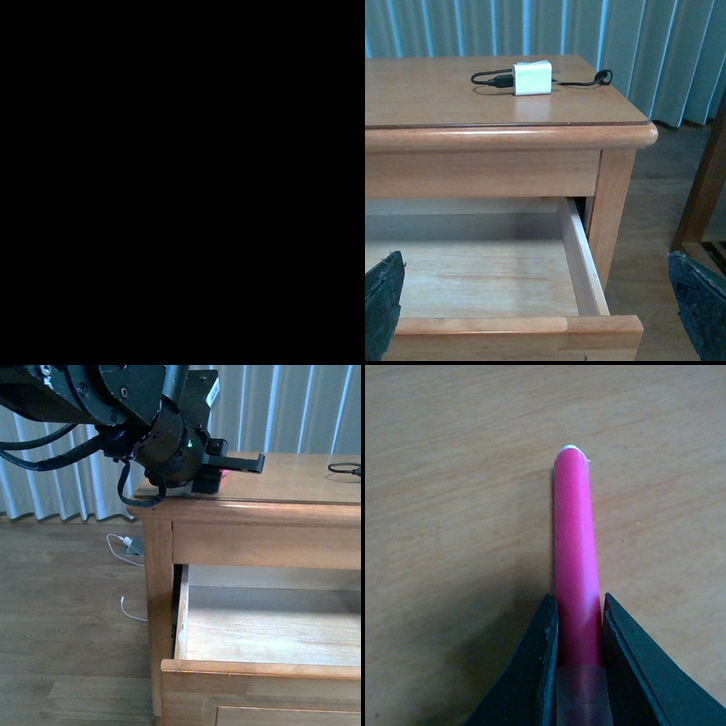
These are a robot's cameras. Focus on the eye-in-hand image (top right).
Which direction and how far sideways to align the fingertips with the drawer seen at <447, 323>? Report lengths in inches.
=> left by 2.0 inches
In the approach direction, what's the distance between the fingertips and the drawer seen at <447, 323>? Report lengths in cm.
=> 8.1 centimetres
